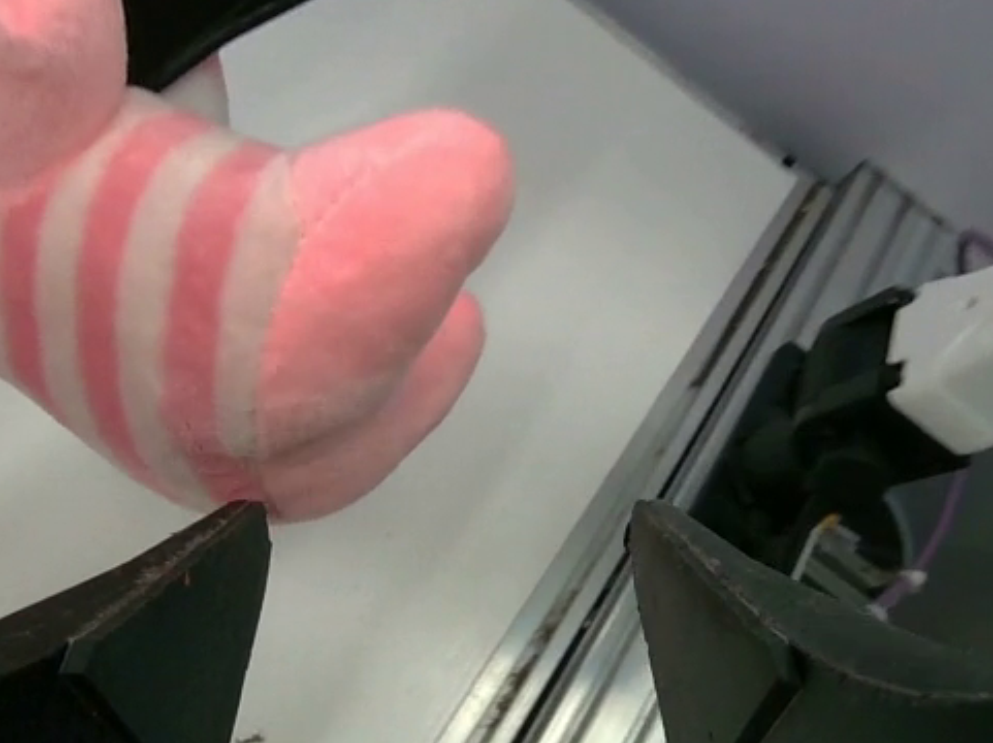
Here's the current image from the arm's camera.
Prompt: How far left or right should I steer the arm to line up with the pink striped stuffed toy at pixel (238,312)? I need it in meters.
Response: left by 0.031

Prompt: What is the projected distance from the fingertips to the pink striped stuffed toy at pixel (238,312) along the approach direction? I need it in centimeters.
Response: 1.1

